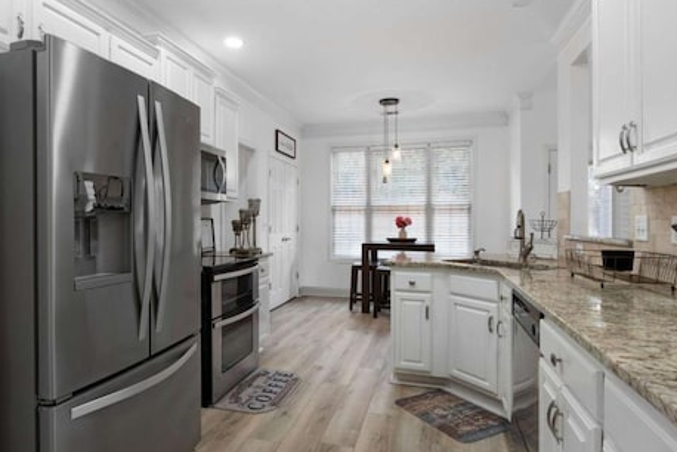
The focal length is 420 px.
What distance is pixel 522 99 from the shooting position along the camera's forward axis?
5.40 m

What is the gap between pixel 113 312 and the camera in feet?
4.79

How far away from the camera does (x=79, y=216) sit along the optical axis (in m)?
1.36

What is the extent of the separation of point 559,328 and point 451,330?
1619mm

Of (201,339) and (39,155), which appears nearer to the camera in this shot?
(39,155)

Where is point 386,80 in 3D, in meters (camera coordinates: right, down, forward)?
(0.52, -1.64, 4.85)

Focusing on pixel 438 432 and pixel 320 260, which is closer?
pixel 438 432

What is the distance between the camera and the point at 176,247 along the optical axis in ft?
6.04

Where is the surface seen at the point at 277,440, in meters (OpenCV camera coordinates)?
(-0.34, 1.18, 2.30)

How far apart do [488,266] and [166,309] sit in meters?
2.23

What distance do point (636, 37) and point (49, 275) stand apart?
219 cm

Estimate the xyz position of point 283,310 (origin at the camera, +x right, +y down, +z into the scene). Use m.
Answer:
(-0.77, 1.16, 5.71)

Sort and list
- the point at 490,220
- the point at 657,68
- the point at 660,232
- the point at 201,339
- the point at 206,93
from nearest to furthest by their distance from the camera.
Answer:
the point at 657,68, the point at 660,232, the point at 201,339, the point at 206,93, the point at 490,220

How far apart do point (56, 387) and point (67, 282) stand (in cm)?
33

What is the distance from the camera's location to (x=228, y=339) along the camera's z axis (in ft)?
9.39

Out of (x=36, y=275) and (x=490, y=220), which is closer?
(x=36, y=275)

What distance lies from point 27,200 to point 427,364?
2686 millimetres

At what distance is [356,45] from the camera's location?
3.87 metres

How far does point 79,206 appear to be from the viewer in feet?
4.42

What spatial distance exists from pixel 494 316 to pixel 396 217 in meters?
3.98

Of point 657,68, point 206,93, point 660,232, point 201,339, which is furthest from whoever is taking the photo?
point 206,93

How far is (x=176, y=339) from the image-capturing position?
185 centimetres

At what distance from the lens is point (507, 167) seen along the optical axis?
6.36m
